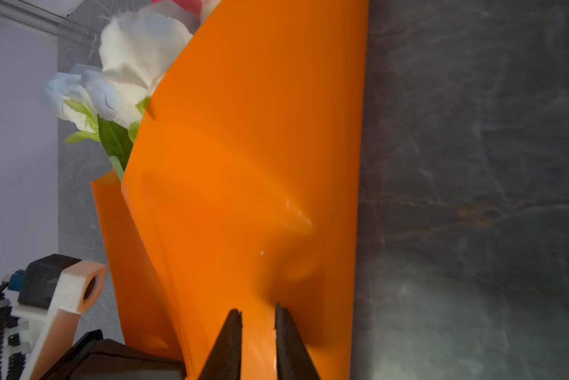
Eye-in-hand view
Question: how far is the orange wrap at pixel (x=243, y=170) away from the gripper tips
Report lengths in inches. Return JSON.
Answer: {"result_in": 2.5}

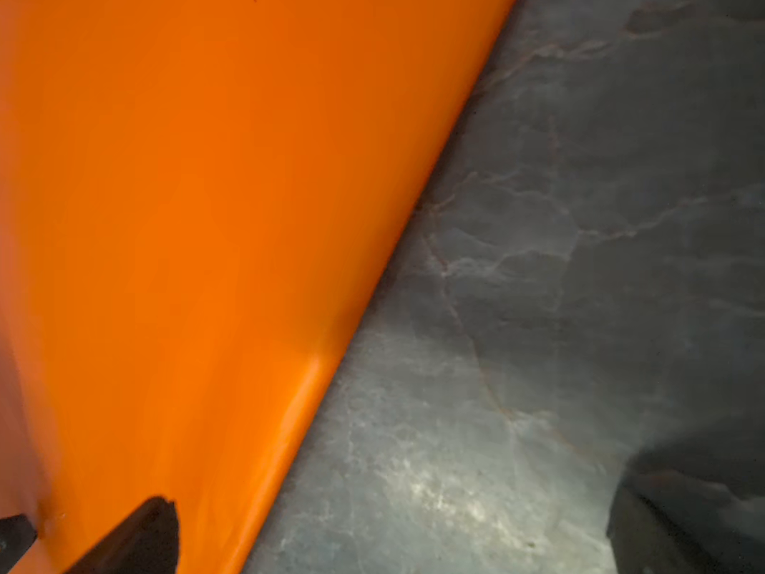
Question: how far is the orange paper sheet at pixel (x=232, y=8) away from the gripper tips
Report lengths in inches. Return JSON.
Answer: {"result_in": 5.0}

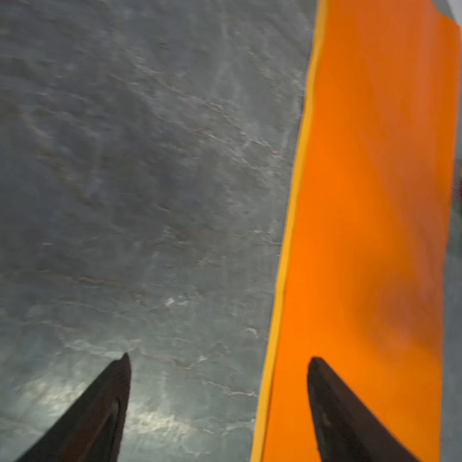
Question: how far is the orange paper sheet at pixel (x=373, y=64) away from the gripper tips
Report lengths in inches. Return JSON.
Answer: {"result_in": 12.3}

